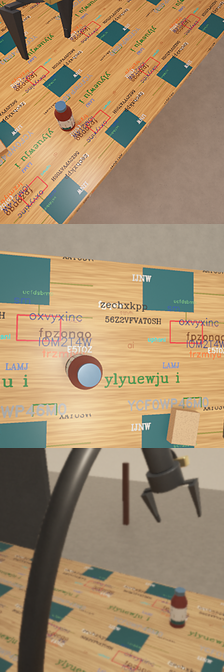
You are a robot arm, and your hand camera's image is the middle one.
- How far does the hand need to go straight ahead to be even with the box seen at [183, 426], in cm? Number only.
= 32.8
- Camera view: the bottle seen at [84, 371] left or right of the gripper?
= left
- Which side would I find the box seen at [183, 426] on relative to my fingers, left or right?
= right
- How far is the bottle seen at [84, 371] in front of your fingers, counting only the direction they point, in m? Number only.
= 0.206
